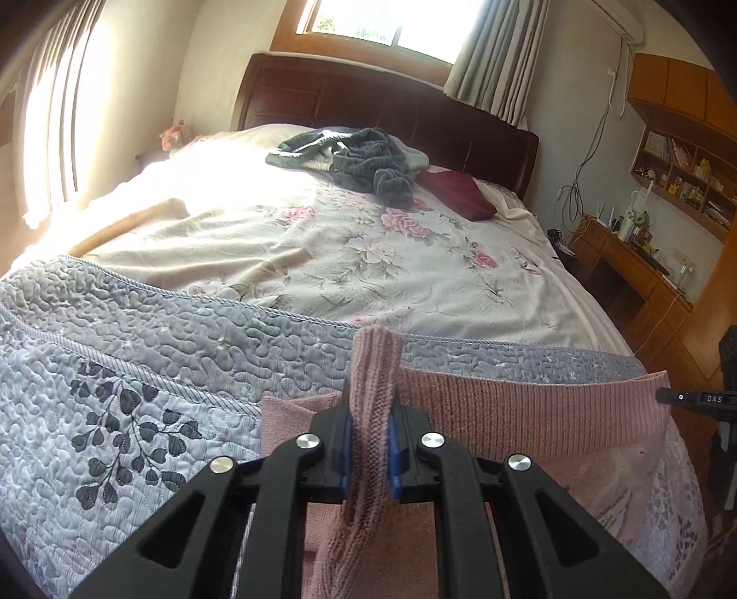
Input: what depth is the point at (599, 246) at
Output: 1558 millimeters
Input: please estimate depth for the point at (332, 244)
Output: 595 millimeters
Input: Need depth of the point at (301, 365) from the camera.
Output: 349 millimeters
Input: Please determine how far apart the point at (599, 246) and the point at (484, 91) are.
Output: 1374 millimeters
